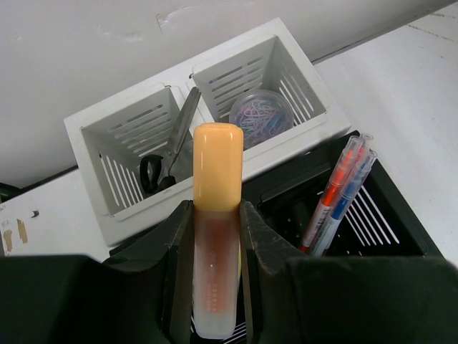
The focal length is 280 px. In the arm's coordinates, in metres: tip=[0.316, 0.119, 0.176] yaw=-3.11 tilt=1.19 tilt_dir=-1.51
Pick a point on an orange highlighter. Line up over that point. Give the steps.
Orange highlighter: at (217, 161)
Spot straight below the gripper: (219, 206)
Offset right in the image ≈ 0.002 m
Offset up in the image ≈ 0.017 m
Image right, in the arm's axes = (cos(yaw), sin(yaw)) = (cos(-3.11), sin(-3.11)) = (-1.000, -0.032)
Image up, in the arm's axes = (-sin(yaw), cos(yaw)) = (0.032, -1.000)
Move = offset right × image right + offset up × image up = 0.002 × (-1.000, -0.032) + 0.017 × (0.032, -1.000) = (-0.001, -0.017) m
New position = tip + move = (0.316, 0.119) + (-0.001, -0.017) = (0.315, 0.102) m
Length of the move = √((-0.001)² + (-0.017)²) = 0.017 m
Already lined up (within 0.02 m)? 0.017 < 0.02, so yes
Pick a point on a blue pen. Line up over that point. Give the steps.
Blue pen: at (352, 192)
Spot straight below the gripper: (219, 206)
Offset right in the image ≈ 0.083 m
Offset up in the image ≈ 0.014 m
Image right, in the arm's axes = (cos(yaw), sin(yaw)) = (cos(-3.11), sin(-3.11)) = (-1.000, -0.032)
Image up, in the arm's axes = (-sin(yaw), cos(yaw)) = (0.032, -1.000)
Move = offset right × image right + offset up × image up = 0.083 × (-1.000, -0.032) + 0.014 × (0.032, -1.000) = (-0.083, -0.017) m
New position = tip + move = (0.316, 0.119) + (-0.083, -0.017) = (0.233, 0.102) m
Length of the move = √((-0.083)² + (-0.017)²) = 0.085 m
Already lined up (within 0.02 m)? 0.085 ≥ 0.02, so no
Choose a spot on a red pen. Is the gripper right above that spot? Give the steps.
Red pen: at (330, 195)
Spot straight below the gripper: (219, 206)
Offset right in the image ≈ 0.072 m
Offset up in the image ≈ 0.015 m
Image right, in the arm's axes = (cos(yaw), sin(yaw)) = (cos(-3.11), sin(-3.11)) = (-1.000, -0.032)
Image up, in the arm's axes = (-sin(yaw), cos(yaw)) = (0.032, -1.000)
Move = offset right × image right + offset up × image up = 0.072 × (-1.000, -0.032) + 0.015 × (0.032, -1.000) = (-0.072, -0.017) m
New position = tip + move = (0.316, 0.119) + (-0.072, -0.017) = (0.244, 0.102) m
Length of the move = √((-0.072)² + (-0.017)²) = 0.074 m
Lined up (within 0.02 m)? 0.074 ≥ 0.02, so no
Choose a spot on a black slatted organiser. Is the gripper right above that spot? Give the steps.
Black slatted organiser: at (401, 229)
Spot straight below the gripper: (219, 206)
Offset right in the image ≈ 0.111 m
Offset up in the image ≈ -0.010 m
Image right, in the arm's axes = (cos(yaw), sin(yaw)) = (cos(-3.11), sin(-3.11)) = (-1.000, -0.032)
Image up, in the arm's axes = (-sin(yaw), cos(yaw)) = (0.032, -1.000)
Move = offset right × image right + offset up × image up = 0.111 × (-1.000, -0.032) + (-0.010) × (0.032, -1.000) = (-0.111, 0.006) m
New position = tip + move = (0.316, 0.119) + (-0.111, 0.006) = (0.205, 0.125) m
Length of the move = √((-0.111)² + 0.006²) = 0.111 m
Lined up (within 0.02 m)? 0.111 ≥ 0.02, so no
